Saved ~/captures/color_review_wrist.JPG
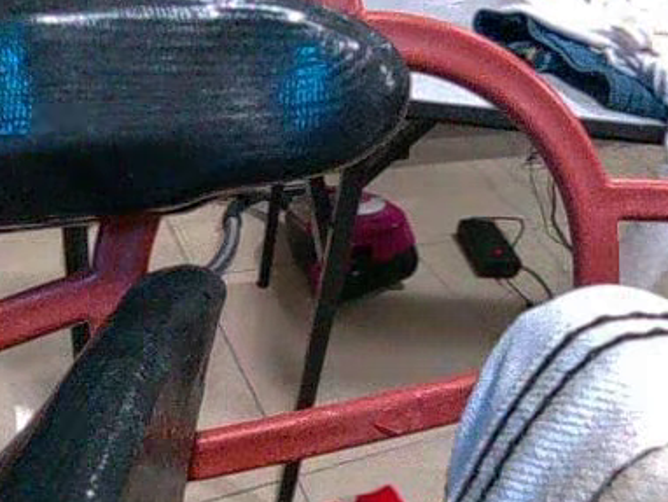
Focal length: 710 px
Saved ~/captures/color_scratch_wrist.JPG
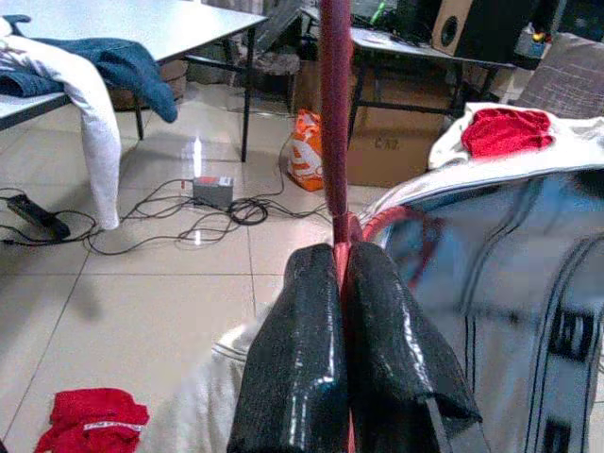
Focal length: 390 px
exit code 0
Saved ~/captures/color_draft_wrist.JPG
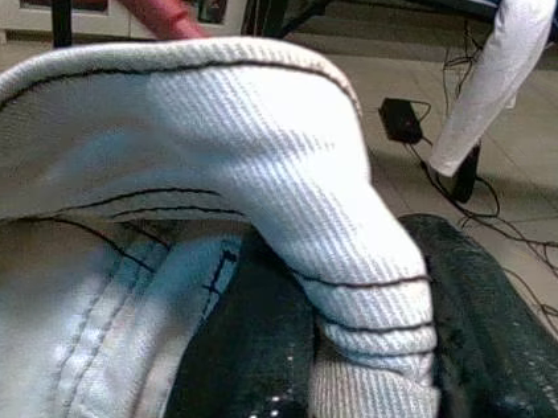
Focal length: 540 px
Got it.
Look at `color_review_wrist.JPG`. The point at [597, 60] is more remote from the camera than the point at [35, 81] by 66.7 cm.
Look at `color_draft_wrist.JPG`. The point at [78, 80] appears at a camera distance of 6.3 cm.
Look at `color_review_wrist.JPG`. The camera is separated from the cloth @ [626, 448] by 6.0 cm.
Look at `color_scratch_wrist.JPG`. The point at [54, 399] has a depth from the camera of 84.9 cm.
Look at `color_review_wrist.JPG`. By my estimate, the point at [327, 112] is 10.0 cm from the camera.
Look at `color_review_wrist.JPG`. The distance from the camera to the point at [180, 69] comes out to 9.6 cm.
